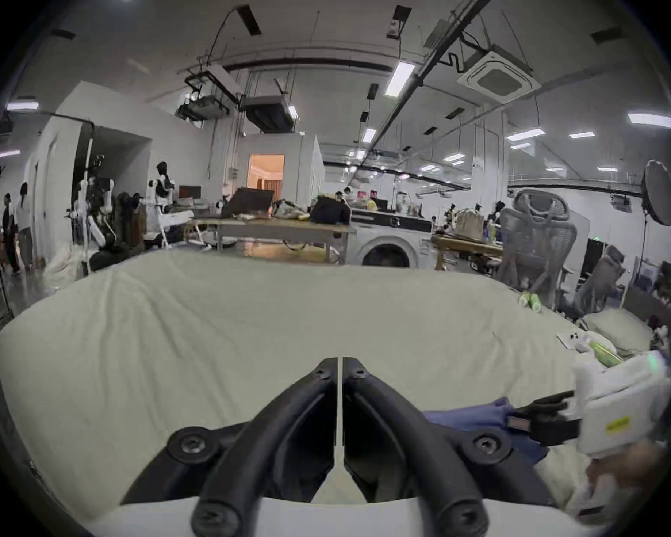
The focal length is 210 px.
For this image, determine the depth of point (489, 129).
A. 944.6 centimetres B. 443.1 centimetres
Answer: B. 443.1 centimetres
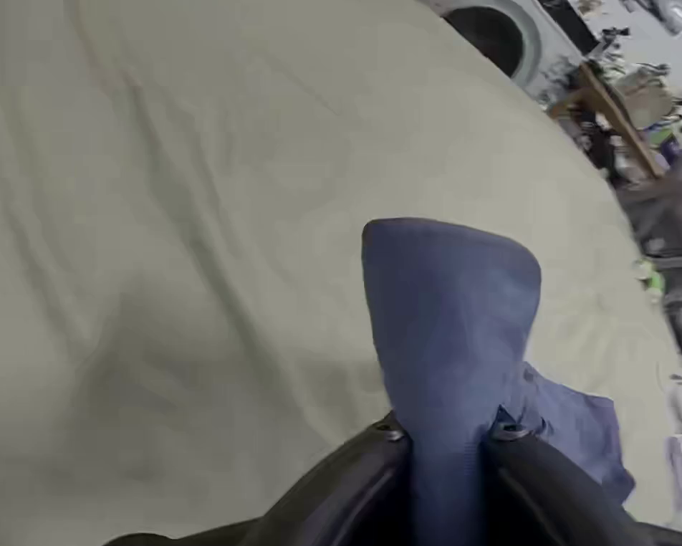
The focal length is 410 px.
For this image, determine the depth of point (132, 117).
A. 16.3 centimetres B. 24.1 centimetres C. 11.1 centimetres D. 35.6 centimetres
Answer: B. 24.1 centimetres
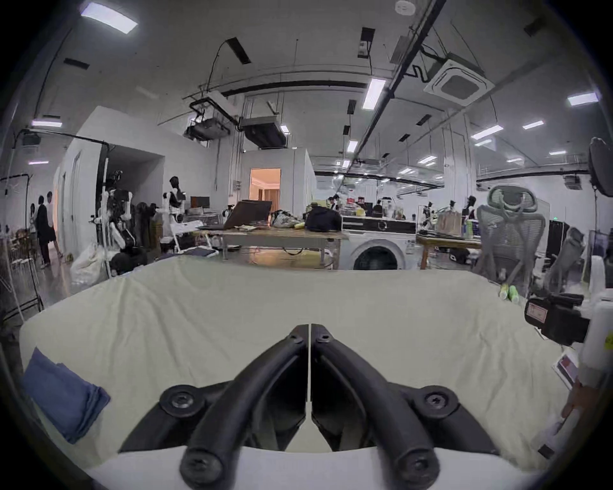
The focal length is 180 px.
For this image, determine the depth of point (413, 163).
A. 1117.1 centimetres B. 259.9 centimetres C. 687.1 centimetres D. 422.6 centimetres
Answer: C. 687.1 centimetres
